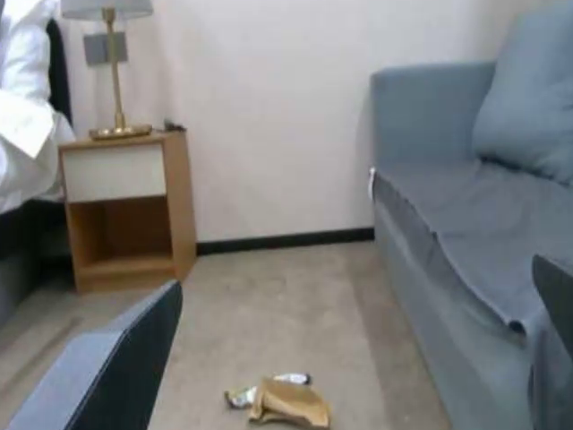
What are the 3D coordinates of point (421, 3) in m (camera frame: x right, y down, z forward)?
(0.580, -0.683, 1.863)

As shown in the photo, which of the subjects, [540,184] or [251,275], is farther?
[251,275]

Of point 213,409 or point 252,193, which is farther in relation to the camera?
point 252,193

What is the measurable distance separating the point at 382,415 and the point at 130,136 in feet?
4.007

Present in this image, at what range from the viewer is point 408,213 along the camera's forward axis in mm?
1056

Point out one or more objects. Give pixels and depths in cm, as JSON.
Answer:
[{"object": "tan wrapper", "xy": [290, 405], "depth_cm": 92.6}]

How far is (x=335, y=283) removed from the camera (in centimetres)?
162.3

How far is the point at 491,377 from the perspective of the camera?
59.2cm

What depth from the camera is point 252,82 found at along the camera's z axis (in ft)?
6.388

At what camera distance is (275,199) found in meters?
2.019

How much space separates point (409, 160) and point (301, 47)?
1.942 feet

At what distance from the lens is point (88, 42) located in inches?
76.47

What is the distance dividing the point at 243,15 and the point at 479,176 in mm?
1123

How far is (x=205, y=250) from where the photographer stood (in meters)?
2.064

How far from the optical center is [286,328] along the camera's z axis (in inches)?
52.87

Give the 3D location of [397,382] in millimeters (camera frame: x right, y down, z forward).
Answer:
(266, 300, 1023)

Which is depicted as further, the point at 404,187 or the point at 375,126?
the point at 375,126

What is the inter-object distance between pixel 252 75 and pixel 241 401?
120.6cm
